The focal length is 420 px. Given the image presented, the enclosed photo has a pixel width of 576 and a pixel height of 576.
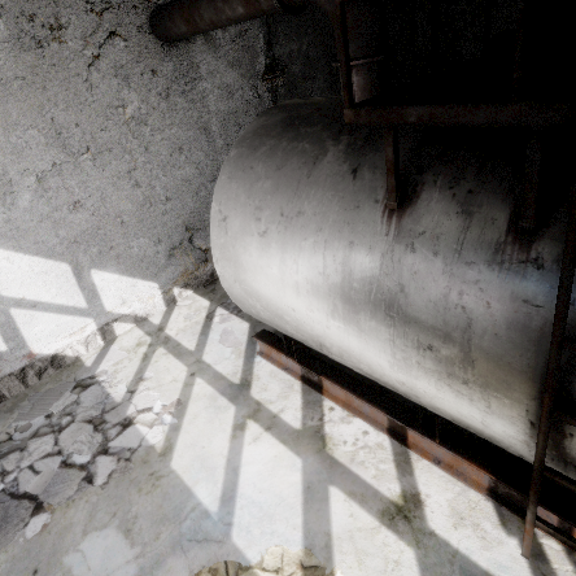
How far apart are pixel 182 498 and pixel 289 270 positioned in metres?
2.97

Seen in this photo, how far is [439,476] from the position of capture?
4.89 metres

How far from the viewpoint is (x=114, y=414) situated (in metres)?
6.35

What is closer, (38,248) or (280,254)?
(280,254)

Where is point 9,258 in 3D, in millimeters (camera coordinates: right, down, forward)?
(-4430, -480, 6341)

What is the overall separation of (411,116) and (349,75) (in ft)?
1.90

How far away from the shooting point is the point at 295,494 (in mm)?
4942

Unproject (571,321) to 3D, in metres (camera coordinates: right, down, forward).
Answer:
(1.82, 0.19, 2.82)

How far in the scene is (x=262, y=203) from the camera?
4.78 meters

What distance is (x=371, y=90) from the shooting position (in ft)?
15.0

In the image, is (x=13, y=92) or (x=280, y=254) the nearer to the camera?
(x=280, y=254)

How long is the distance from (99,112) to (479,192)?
6.16 metres

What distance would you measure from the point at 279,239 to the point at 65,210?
4.27m

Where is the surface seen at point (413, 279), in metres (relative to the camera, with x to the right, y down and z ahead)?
(1.04, -0.09, 3.56)

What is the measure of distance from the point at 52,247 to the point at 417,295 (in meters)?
6.00

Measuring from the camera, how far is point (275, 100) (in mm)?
9093

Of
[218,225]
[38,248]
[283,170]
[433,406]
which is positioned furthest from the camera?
[38,248]

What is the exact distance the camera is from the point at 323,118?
4.71 m

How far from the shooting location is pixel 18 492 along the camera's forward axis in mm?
5391

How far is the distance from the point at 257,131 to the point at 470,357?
12.1ft

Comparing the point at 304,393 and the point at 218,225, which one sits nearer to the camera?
the point at 218,225

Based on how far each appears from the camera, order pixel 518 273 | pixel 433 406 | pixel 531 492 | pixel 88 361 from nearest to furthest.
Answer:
pixel 518 273 < pixel 531 492 < pixel 433 406 < pixel 88 361

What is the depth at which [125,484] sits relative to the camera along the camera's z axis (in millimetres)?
5354
